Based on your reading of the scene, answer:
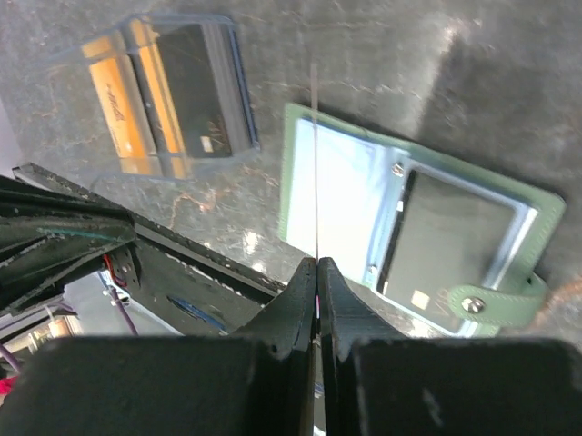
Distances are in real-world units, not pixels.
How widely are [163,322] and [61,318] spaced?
0.552 metres

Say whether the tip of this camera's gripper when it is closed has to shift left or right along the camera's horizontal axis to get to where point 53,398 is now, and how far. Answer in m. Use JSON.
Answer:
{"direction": "left", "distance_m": 0.029}

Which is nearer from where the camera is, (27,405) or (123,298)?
(27,405)

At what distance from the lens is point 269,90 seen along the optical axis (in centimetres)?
25.5

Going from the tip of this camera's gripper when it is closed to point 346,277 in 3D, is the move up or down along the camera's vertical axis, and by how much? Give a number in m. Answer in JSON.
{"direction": "down", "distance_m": 0.024}

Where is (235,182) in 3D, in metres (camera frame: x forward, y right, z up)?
(0.316, -0.043, 0.028)

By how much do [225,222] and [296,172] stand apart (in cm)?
11.7

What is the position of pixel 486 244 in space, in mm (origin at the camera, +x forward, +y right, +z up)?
(193, 100, -14)

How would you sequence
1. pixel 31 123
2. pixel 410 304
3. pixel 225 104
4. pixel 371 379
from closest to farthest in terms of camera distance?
pixel 371 379 < pixel 410 304 < pixel 225 104 < pixel 31 123

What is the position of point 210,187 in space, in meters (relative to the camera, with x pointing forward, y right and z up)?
(0.342, -0.068, 0.026)

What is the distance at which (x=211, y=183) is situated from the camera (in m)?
0.340

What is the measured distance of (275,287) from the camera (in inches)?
13.27

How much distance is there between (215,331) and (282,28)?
0.315 metres

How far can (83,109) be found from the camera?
1.487 ft

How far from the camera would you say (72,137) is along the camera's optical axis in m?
0.505

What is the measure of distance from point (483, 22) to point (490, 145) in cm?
5.3

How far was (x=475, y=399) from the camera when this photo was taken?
0.096 feet

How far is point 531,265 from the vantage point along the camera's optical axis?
182 millimetres

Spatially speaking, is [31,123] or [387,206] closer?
[387,206]

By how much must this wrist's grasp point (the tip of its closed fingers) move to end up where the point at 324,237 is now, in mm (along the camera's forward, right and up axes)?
(111, 12, 5)

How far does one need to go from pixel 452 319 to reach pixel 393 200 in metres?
0.080

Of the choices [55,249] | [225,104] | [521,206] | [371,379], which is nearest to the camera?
[371,379]

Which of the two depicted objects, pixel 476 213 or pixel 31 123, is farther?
pixel 31 123

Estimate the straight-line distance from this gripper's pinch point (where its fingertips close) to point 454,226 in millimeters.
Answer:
92

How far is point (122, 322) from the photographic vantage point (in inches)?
25.77

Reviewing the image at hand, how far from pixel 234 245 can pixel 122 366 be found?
32.1 cm

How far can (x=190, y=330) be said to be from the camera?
0.470 meters
